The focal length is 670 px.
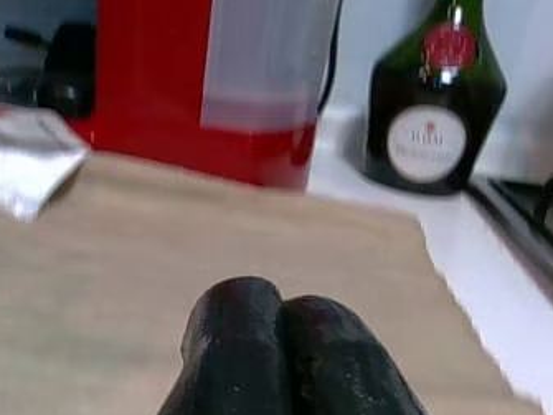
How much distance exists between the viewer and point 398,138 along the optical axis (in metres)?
0.497

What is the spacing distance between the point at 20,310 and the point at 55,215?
110 mm

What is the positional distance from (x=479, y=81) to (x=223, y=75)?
0.654 feet

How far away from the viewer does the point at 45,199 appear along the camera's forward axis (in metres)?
0.352

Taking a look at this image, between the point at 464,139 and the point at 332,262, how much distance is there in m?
0.198

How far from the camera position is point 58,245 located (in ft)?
1.007

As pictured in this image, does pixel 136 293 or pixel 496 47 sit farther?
pixel 496 47

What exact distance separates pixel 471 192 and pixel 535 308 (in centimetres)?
19.7

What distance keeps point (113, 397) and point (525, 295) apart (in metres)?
0.237

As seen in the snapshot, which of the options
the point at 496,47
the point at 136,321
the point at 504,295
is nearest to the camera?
the point at 136,321

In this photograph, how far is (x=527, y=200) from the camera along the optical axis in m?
0.494

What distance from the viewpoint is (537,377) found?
0.270 meters

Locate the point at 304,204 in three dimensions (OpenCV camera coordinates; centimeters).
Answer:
(1.6, -0.1, 40.3)

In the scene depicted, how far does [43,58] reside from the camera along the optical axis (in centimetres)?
58.1

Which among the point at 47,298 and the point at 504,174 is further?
the point at 504,174

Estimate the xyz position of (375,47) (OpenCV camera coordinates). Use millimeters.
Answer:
(83, -136, 585)

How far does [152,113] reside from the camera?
1.285ft

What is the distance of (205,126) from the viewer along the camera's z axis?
1.295ft

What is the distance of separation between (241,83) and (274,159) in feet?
0.179

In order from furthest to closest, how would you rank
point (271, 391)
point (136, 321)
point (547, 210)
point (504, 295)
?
1. point (547, 210)
2. point (504, 295)
3. point (136, 321)
4. point (271, 391)

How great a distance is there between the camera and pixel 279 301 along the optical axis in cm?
9.5

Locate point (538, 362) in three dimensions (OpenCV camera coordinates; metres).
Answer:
(0.109, 0.065, 0.281)
